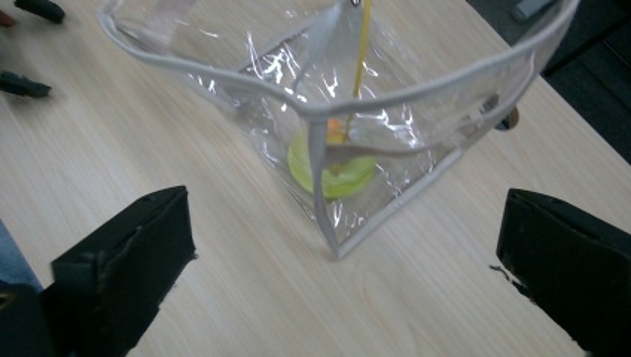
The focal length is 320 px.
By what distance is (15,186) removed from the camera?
0.332m

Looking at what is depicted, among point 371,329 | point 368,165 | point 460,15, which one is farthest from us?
point 460,15

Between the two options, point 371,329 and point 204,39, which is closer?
point 371,329

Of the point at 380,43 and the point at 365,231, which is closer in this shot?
the point at 365,231

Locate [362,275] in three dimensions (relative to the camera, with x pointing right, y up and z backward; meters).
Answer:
(0.049, -0.102, -0.337)

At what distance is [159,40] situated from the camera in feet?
0.967

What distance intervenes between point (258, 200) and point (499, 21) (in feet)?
4.152

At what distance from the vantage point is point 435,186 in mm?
368

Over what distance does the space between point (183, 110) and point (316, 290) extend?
0.246m

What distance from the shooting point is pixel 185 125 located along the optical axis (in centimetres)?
36.2

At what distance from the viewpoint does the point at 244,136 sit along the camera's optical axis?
36.4 centimetres

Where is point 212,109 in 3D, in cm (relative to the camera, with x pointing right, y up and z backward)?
(-11.7, 7.9, -36.9)

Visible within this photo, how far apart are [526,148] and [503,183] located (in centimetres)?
5.8

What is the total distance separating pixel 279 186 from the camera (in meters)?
0.353

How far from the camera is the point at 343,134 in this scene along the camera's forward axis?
1.220 ft

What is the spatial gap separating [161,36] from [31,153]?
0.196 metres

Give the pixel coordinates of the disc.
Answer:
(332, 168)

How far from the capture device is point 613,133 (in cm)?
112.0
